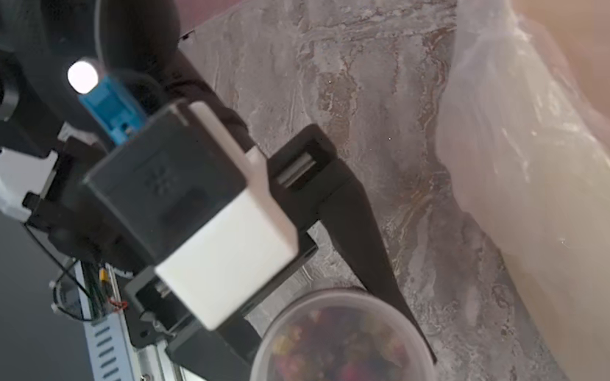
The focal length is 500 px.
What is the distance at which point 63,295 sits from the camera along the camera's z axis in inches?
21.43

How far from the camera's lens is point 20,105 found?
225 millimetres

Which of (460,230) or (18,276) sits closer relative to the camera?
(460,230)

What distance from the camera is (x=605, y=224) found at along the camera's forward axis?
0.172 m

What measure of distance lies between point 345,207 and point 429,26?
415 millimetres

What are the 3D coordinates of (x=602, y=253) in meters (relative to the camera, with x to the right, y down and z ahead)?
(0.112, 0.022, 0.177)

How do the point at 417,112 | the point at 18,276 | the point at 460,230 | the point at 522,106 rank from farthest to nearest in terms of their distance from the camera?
1. the point at 18,276
2. the point at 417,112
3. the point at 460,230
4. the point at 522,106

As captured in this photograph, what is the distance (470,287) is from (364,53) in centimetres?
28.2

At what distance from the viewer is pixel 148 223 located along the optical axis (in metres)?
0.132

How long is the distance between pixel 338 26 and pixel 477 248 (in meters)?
0.306

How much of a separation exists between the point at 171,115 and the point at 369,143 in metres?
0.408

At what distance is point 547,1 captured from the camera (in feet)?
0.724

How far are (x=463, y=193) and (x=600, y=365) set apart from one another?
0.116 m

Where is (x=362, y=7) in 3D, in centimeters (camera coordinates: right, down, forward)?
(7.1, -19.7, 60.9)

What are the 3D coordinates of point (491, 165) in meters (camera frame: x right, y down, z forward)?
(0.091, -0.011, 0.236)

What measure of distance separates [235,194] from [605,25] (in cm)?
19.3

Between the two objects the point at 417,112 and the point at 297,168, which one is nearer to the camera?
the point at 297,168

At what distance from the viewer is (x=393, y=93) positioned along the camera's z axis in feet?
1.778

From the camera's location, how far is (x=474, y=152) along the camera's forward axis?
253 mm

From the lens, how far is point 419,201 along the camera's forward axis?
0.477 metres

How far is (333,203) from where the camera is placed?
0.213 metres

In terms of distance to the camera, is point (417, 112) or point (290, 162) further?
point (417, 112)

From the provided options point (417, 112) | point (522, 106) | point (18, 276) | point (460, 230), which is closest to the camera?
point (522, 106)
